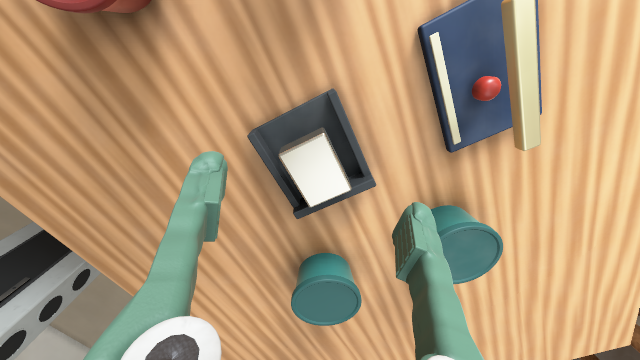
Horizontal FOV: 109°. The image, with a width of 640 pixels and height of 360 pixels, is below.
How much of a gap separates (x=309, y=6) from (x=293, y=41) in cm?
3.4

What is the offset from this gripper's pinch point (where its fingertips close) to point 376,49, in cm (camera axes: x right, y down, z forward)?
(6.2, -15.0, 11.2)

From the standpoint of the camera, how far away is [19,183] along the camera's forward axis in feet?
0.99

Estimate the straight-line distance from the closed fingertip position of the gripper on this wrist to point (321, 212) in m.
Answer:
0.21

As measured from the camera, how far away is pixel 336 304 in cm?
34.4

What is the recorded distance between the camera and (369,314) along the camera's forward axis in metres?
0.45

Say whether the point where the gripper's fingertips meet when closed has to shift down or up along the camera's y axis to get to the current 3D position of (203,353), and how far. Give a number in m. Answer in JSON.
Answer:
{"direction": "down", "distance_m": 0.025}

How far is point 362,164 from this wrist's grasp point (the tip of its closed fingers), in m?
0.16

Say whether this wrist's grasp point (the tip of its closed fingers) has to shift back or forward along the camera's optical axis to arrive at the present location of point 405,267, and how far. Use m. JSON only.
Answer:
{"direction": "back", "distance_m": 0.027}

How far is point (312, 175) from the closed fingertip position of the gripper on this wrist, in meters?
0.12

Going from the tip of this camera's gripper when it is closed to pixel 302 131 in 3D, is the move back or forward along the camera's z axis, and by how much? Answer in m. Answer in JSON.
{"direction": "forward", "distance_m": 0.141}

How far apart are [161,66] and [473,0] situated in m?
0.32

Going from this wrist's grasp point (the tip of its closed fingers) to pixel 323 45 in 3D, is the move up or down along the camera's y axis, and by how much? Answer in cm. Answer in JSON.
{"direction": "up", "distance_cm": 15.2}

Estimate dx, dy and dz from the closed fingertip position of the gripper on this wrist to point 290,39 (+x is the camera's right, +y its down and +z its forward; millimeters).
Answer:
(-29, -157, 105)

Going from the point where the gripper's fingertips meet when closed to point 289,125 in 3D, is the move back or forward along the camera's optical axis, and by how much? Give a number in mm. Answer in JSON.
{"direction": "forward", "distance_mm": 137}

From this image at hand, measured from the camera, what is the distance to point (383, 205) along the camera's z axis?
33.8cm

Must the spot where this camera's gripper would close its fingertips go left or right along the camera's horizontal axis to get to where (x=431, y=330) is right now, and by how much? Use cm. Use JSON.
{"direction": "right", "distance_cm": 3.8}

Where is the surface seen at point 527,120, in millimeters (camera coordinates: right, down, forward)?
(197, -57, 220)

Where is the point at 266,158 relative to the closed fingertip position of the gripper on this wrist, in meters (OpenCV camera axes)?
(-0.061, -0.036, 0.136)

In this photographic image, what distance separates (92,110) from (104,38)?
0.08m
